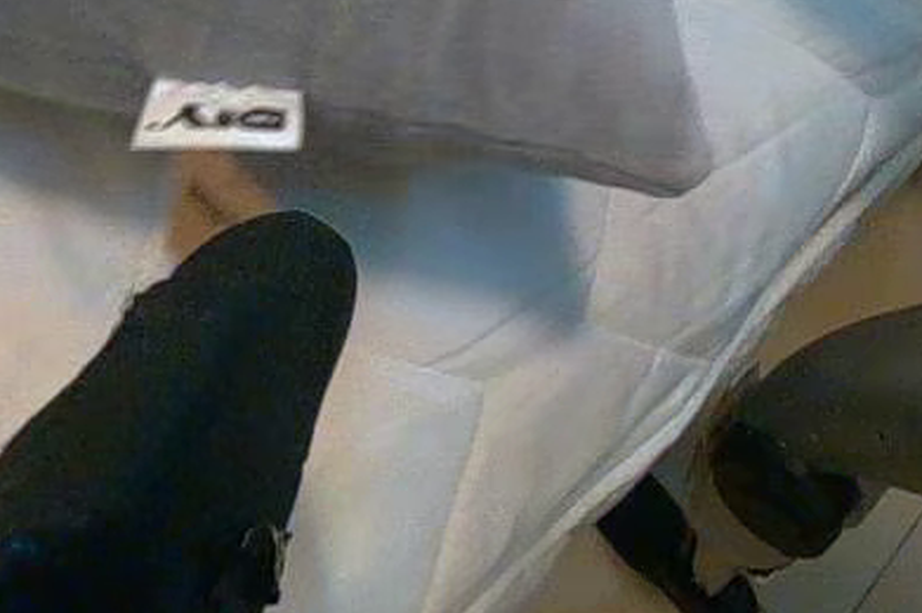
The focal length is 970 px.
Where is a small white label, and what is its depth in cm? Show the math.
Pixel: (222, 116)
Edges: (140, 114), (305, 118)
Size in pixels = √((305 - 140)² + (118 - 114)²) = 165 px
Real size ≈ 2.6 cm
Depth = focal length · real size / size in pixels = 970 · 2.6 / 165 = 15.3 cm
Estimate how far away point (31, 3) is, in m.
0.15
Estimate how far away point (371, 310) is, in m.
0.25
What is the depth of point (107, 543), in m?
0.06
